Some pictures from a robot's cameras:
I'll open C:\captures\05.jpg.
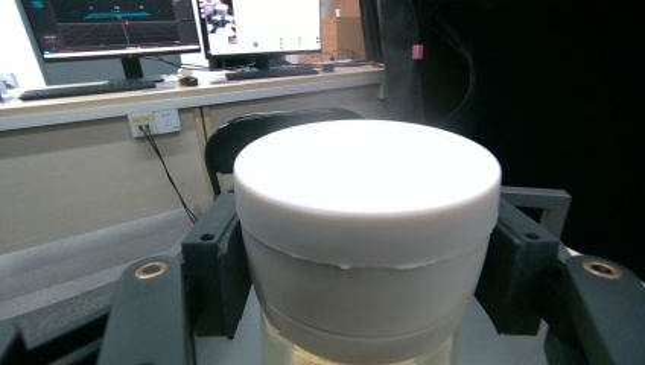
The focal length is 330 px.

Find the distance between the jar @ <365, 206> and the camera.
0.057 metres
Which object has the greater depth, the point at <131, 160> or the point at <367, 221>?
the point at <131, 160>
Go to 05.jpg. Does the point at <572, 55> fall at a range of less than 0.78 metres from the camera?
no
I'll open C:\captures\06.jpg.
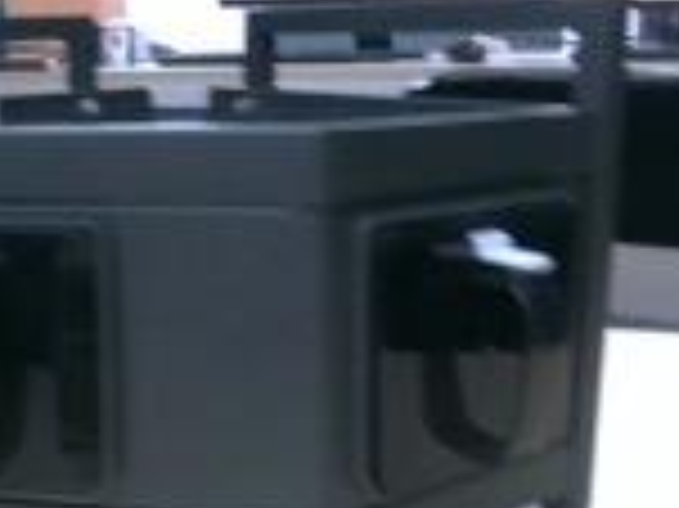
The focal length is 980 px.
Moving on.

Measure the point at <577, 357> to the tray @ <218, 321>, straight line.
0.125 metres
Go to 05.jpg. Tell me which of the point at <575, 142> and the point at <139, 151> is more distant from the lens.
the point at <139, 151>
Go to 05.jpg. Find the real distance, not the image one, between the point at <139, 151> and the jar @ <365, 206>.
1.469 metres
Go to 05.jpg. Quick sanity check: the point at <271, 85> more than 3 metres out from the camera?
no
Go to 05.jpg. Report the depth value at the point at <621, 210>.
1.017 metres
